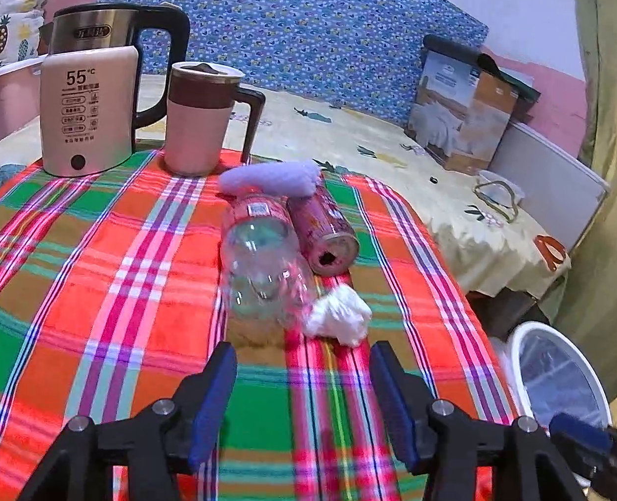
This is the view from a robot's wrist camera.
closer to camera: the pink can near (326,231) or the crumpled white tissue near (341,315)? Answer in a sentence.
The crumpled white tissue is in front.
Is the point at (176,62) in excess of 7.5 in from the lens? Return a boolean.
True
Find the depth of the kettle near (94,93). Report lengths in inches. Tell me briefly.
Around 9.7 in.
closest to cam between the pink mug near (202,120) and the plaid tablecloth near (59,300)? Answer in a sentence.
The closer one is the plaid tablecloth.
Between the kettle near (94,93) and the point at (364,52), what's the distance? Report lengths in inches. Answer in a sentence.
It's about 52.8 in.
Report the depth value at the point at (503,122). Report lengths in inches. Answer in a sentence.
The depth is 43.9 in.
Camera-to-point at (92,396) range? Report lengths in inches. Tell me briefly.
Somewhere near 5.0 in.
